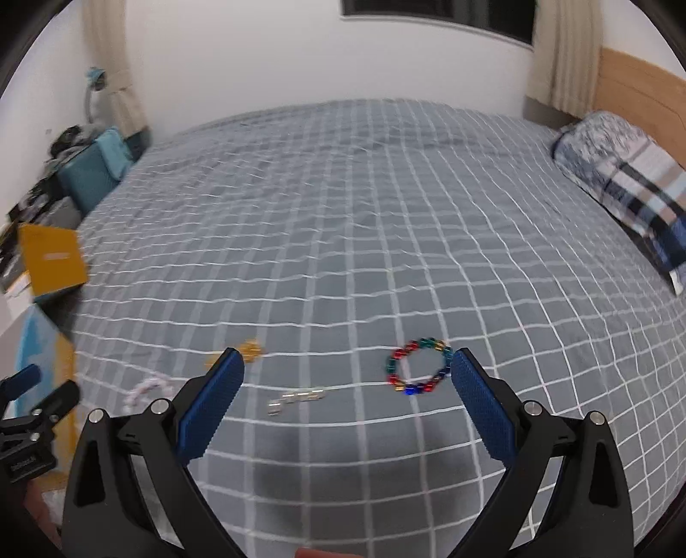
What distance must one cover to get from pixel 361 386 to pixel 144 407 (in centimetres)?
24.5

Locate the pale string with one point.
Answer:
(296, 398)

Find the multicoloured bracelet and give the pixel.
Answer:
(419,366)

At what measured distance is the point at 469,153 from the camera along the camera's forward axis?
64.6 cm

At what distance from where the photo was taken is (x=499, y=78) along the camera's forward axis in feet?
2.373

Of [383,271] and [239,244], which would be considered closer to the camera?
[383,271]

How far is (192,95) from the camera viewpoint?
77.6cm

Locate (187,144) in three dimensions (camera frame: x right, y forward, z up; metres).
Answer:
(-0.631, 0.783, 0.522)

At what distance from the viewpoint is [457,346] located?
0.831 ft

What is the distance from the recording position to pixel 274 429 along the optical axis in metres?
0.202

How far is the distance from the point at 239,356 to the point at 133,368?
0.867 feet

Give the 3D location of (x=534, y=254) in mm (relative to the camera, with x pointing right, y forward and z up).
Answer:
(290, 343, 40)

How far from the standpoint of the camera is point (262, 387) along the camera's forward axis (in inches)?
9.02

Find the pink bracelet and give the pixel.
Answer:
(148, 389)

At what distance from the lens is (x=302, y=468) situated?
17.8 centimetres

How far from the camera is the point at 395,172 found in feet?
1.869

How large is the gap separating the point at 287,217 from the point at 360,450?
0.380m

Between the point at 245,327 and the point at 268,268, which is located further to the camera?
the point at 268,268

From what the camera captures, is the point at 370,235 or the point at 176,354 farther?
the point at 370,235

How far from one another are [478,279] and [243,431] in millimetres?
318
